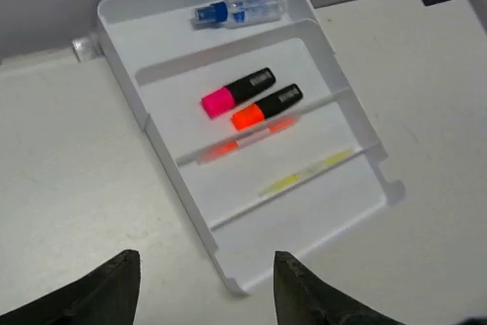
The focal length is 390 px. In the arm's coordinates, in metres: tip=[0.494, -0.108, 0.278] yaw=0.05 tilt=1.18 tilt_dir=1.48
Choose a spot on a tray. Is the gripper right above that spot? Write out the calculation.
Tray: at (297, 187)
Spot straight below the gripper: (128, 298)
Error right in the picture ≈ 0.195 m
Error up in the picture ≈ 0.138 m
Picture right, in the arm's axes = (cos(yaw), sin(yaw)) = (cos(0.05), sin(0.05)) = (0.999, 0.050)
Picture up, in the arm's axes = (-sin(yaw), cos(yaw)) = (-0.050, 0.999)
Move = error right × picture right + error up × picture up = 0.195 × (0.999, 0.050) + 0.138 × (-0.050, 0.999) = (0.188, 0.148) m
Goal = tip + move = (0.494, -0.108) + (0.188, 0.148) = (0.682, 0.040) m
Distance to move = √(0.188² + 0.148²) = 0.239 m
Lined up (within 0.02 m)? 0.239 ≥ 0.02, so no
